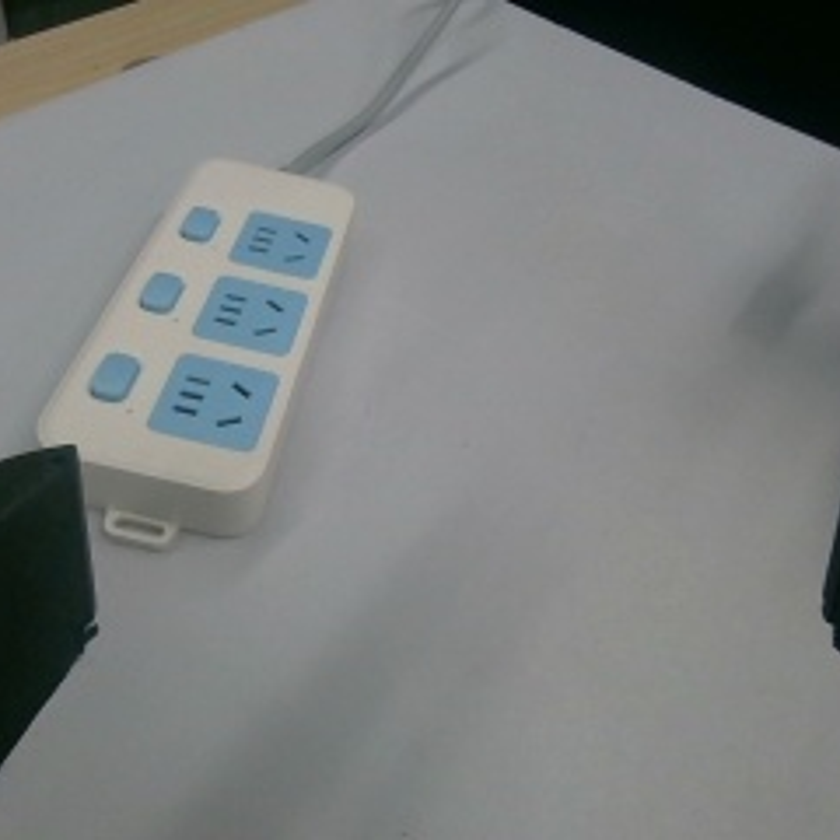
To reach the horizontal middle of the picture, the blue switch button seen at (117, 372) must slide right.
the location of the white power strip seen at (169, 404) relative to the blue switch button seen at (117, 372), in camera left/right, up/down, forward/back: 0.018 metres to the right, 0.010 metres down and 0.003 metres back
